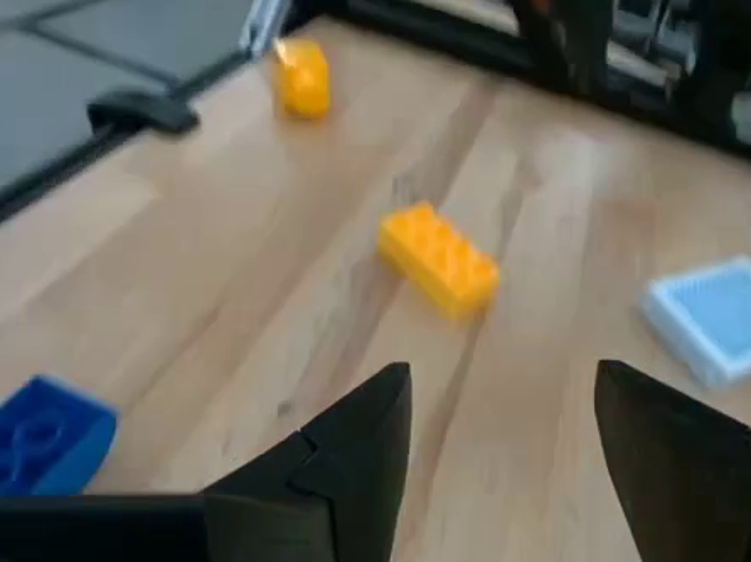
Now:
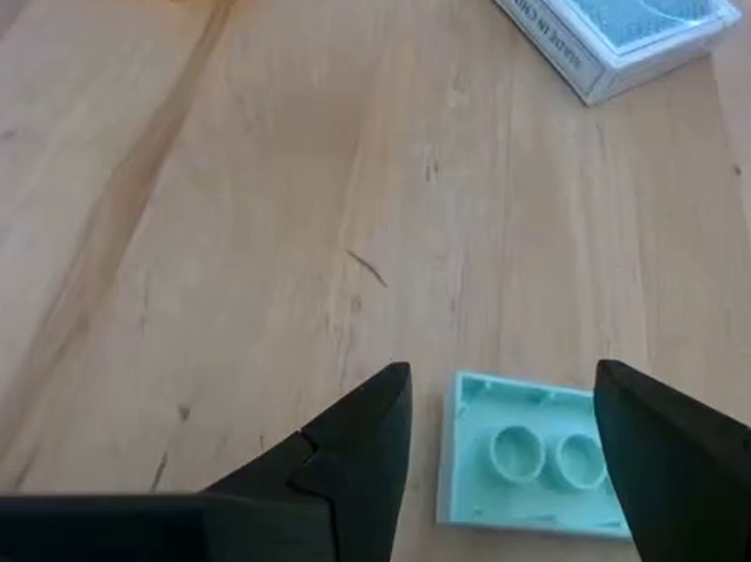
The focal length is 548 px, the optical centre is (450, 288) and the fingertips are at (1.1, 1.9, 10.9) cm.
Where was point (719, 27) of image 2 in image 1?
out of view
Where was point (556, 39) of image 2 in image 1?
[686, 349]
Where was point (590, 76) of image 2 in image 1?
[711, 375]
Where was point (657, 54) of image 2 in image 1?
out of view
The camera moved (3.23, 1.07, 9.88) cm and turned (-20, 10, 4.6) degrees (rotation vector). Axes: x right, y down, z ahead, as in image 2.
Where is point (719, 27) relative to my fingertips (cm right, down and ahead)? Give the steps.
Match in image 1: out of view, so can't triangulate
Estimated depth ≈ 21.6 cm
Right of the camera ≈ 10.8 cm
Down from the camera ≈ -10.4 cm
From the fingertips = (right, down, depth) − fingertips = (10.8, -10.4, 21.6) − (1.1, 1.9, 10.9) = (9.7, -12.3, 10.7) cm
Between the fingers? no
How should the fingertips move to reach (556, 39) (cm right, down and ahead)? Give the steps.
Match in image 1: (686, 349)
Lens distortion: small
Without the rotation = (686, 349) rotated by (20, -10, -4.6) degrees = (580, 142)
Parallax in y = 142 − 39 = 103 px
Pixels from centre = 142 − 288 = -146 px
Depth = (focal length × move down − pixels from centre × move ahead) / parallax = (548 × 1.07 − (-146) × 9.88) / 103 = (586.36 − (-1442.48)) / 103 = 2028.84 / 103 = 19.7 cm
Right of the camera = (x − centre x) × depth / focal length = (556 − 450) × 19.7 / 548 = 3.8 cm
Down from the camera = (y − centre y) × depth / focal length = (39 − 288) × 19.7 / 548 = -9.0 cm
From the fingertips = (right, down, depth) − fingertips = (3.8, -9.0, 19.7) − (1.1, 1.9, 10.9) = (2.7, -10.9, 8.8) cm
Between the fingers? no
